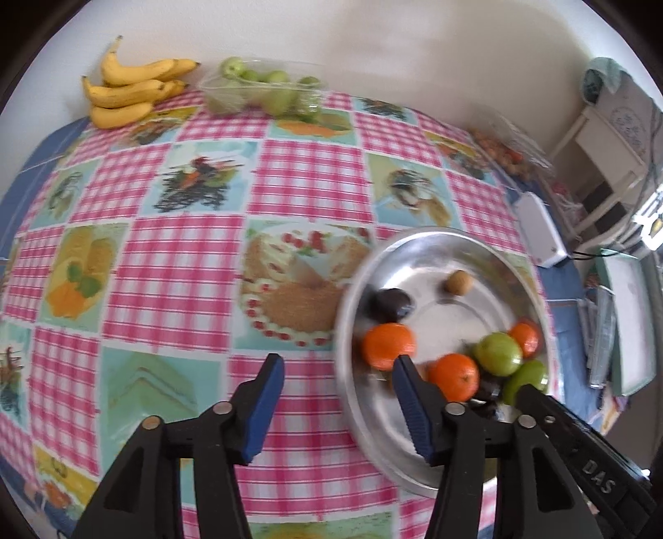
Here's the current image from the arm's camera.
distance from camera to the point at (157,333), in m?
0.159
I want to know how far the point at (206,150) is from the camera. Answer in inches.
9.4
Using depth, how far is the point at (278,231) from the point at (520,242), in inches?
13.0
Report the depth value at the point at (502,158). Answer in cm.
36.9
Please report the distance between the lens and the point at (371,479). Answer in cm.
15.1
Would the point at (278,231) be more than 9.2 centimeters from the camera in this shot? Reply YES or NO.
YES
